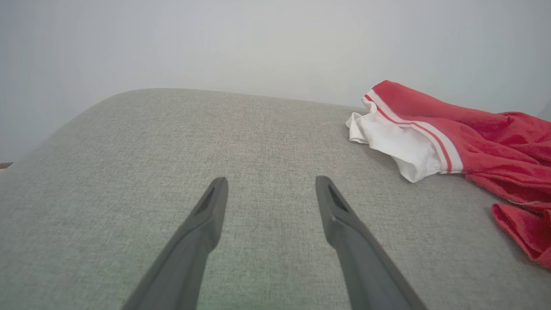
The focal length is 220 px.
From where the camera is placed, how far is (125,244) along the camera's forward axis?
0.148m

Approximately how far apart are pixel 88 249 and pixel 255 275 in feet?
0.369

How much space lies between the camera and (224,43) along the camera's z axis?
0.465 meters

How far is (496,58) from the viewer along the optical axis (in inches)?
19.03

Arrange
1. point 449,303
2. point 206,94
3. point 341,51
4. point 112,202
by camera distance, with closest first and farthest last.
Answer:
point 449,303 < point 112,202 < point 206,94 < point 341,51

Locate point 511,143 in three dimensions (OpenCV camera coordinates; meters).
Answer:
(0.270, -0.013, 0.242)

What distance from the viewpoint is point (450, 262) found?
0.154 meters

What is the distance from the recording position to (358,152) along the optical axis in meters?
0.238

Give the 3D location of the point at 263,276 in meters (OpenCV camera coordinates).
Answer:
(-0.008, 0.076, 0.140)

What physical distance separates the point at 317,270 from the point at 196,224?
0.330ft

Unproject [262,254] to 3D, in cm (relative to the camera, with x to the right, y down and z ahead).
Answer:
(-0.9, 6.6, 14.9)

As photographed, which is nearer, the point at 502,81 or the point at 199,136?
the point at 199,136

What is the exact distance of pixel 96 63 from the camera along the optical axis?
1.619ft

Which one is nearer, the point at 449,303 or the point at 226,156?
the point at 449,303

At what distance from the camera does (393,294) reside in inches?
2.25

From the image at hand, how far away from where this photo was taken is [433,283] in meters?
0.144

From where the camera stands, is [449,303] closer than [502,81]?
Yes

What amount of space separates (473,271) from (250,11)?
49.8 cm

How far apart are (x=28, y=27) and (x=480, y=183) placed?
84.4 cm

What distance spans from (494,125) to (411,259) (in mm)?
225

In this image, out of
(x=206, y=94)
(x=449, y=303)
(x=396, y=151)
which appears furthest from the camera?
(x=206, y=94)

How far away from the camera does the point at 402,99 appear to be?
27.7cm

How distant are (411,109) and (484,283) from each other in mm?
195
